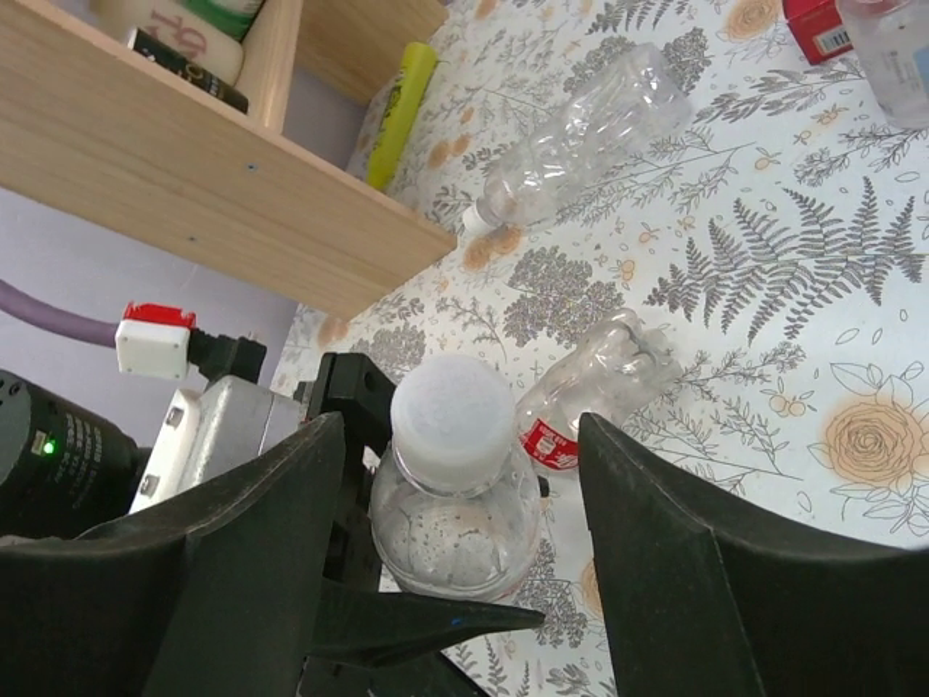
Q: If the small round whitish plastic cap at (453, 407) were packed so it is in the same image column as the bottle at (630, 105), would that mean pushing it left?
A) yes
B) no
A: B)
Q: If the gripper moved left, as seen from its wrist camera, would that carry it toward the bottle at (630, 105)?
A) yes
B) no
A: B)
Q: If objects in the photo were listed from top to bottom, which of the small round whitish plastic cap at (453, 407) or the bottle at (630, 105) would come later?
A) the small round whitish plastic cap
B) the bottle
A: A)
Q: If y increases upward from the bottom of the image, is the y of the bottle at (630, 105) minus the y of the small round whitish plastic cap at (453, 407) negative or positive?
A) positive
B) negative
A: A)
